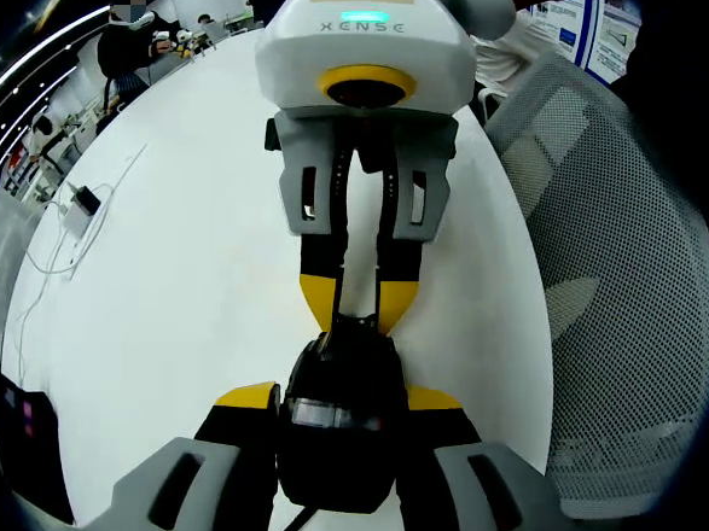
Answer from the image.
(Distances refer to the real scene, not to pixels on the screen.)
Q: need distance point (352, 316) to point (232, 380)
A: About 10 cm.
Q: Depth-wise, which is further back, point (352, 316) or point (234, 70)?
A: Point (234, 70).
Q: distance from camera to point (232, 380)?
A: About 16 cm.
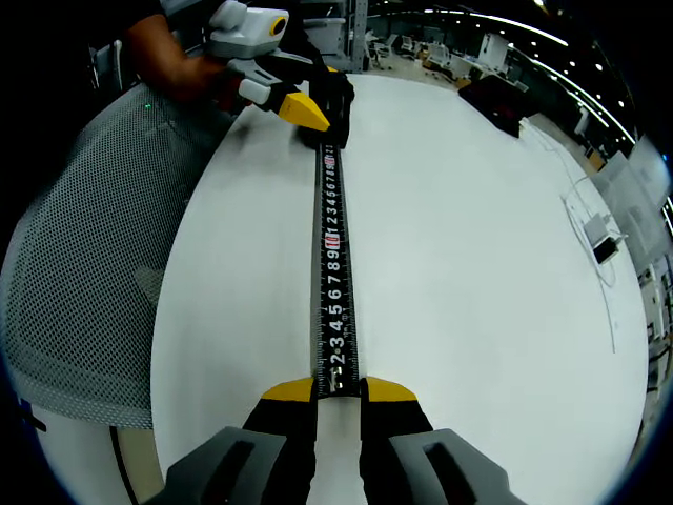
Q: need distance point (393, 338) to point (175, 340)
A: About 16 cm.
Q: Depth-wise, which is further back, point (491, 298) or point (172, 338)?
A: Point (491, 298).
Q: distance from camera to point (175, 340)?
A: About 13 cm.
